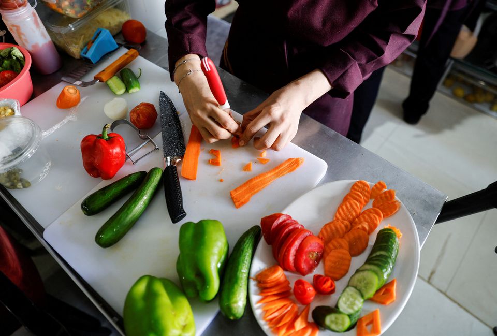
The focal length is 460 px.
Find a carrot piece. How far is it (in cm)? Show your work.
Location: (263, 181)
Edges: (232, 199), (302, 157)
Span in pixels = √((302 - 232)² + (199 - 157)²) = 82 px
True span ≈ 16.8 cm
Depth = focal length × true span / span in pixels = 460 × 16.8 / 82 = 94.2 cm
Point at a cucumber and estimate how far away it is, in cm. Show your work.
Location: (237, 275)
Edges: (227, 317), (251, 227)
Span in pixels = √((251 - 227)² + (317 - 227)²) = 93 px
True span ≈ 16.0 cm
Depth = focal length × true span / span in pixels = 460 × 16.0 / 93 = 79.1 cm
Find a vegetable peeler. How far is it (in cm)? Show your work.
Location: (141, 137)
Edges: (117, 119), (147, 155)
Span in pixels = √((147 - 117)² + (155 - 119)²) = 47 px
True span ≈ 10.1 cm
Depth = focal length × true span / span in pixels = 460 × 10.1 / 47 = 98.9 cm
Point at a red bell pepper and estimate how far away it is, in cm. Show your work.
Location: (103, 154)
Edges: (98, 176), (108, 123)
Span in pixels = √((108 - 98)² + (176 - 123)²) = 54 px
True span ≈ 11.0 cm
Depth = focal length × true span / span in pixels = 460 × 11.0 / 54 = 93.7 cm
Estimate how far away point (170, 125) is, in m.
1.035
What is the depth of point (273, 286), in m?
0.802
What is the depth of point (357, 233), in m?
0.843
